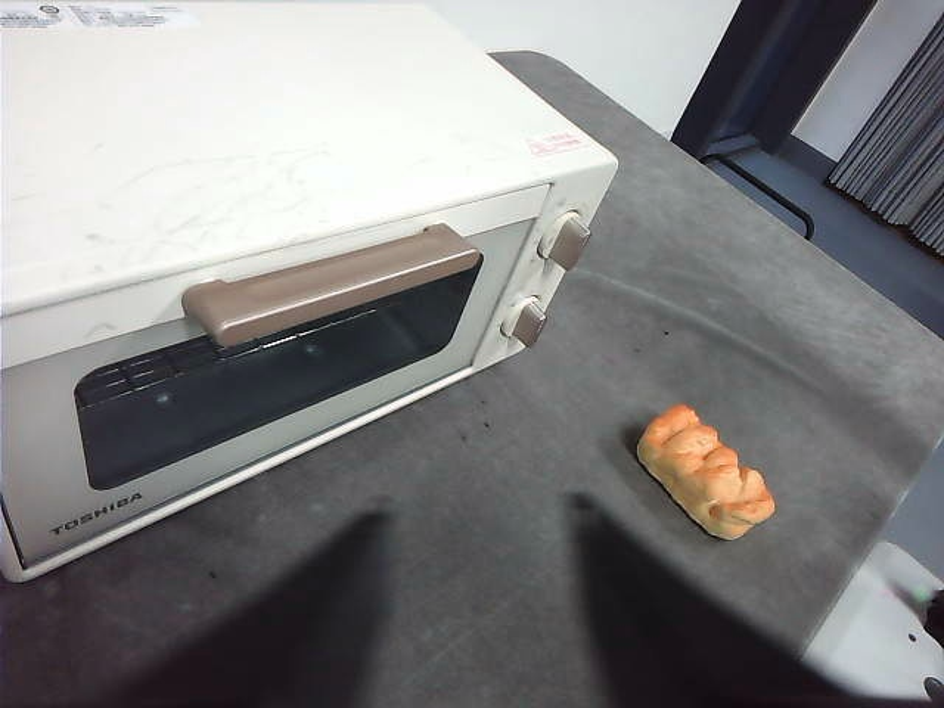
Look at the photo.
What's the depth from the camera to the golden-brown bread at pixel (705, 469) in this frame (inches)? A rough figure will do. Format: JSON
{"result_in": 20}
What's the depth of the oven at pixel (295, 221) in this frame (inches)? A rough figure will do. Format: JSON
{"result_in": 11}
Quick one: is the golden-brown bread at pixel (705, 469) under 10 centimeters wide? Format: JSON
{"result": true}
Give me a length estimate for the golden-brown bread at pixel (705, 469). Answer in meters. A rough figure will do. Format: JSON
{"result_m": 0.11}
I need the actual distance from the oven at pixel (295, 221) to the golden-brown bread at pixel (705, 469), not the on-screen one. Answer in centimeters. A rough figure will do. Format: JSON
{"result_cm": 36}
